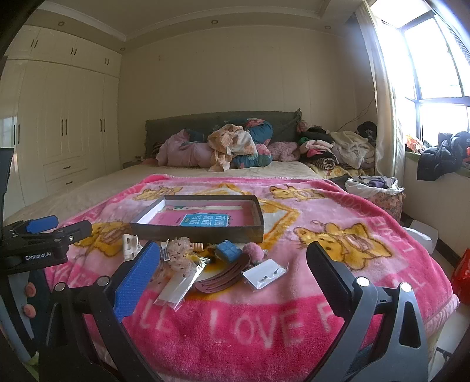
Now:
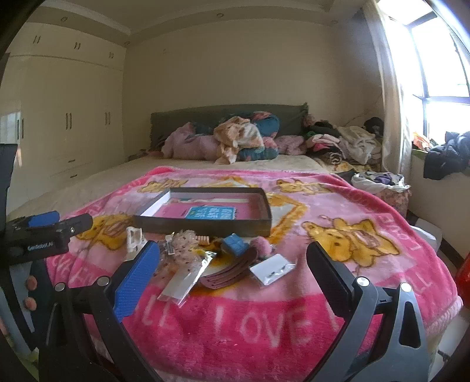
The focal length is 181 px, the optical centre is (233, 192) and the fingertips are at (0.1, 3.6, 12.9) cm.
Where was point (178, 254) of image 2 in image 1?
[173, 260]
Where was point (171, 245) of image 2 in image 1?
[166, 251]
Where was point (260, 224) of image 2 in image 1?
[253, 230]
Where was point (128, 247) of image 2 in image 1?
[125, 254]
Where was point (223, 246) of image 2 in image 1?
[217, 252]
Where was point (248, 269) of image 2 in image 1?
[241, 274]
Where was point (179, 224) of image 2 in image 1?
[173, 231]
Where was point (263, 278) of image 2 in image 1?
[255, 282]
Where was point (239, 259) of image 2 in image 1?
[232, 264]
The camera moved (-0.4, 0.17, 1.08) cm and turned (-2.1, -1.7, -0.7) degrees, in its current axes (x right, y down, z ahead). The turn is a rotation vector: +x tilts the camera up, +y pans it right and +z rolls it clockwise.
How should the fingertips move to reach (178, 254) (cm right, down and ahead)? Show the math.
In image 1: (173, 260)
Lens distortion: small
With the camera's turn undone = (173, 260) rotated by (2.1, 1.7, 0.7) degrees = (179, 251)
Parallax in y = 251 - 254 = -3 px, too small to triangulate
Depth by eye ≈ 25.2 cm
Right of the camera ≈ -8.4 cm
Down from the camera ≈ 9.3 cm
From the fingertips = (right, down, depth) - fingertips = (-8.4, 9.3, 25.2) - (0.1, 3.6, 12.9) = (-8.5, 5.7, 12.3) cm
Would closing now pinch that exact spot? no
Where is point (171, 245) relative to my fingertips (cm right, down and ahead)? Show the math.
In image 1: (166, 251)
Lens distortion: small
With the camera's turn undone = (166, 251) rotated by (2.1, 1.7, 0.7) degrees = (172, 242)
Parallax in y = 242 - 245 = -3 px, too small to triangulate
Depth by eye ≈ 26.7 cm
Right of the camera ≈ -10.0 cm
Down from the camera ≈ 8.4 cm
From the fingertips = (right, down, depth) - fingertips = (-10.0, 8.4, 26.7) - (0.1, 3.6, 12.9) = (-10.1, 4.8, 13.8) cm
Would closing now pinch that exact spot? no
